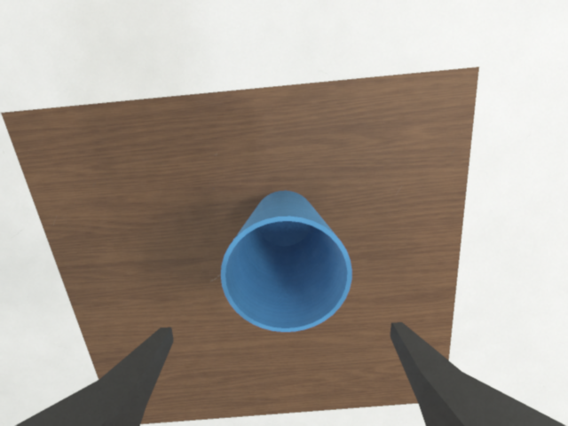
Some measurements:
depth to the cup located at <286, 266> ... 27.8 cm
the surface at <316, 364> depth from viewpoint ... 36.3 cm
depth reading for the surface at <57, 357> ... 35.7 cm
direct distance the cup located at <286, 266>–the surface at <57, 357> ... 29.9 cm
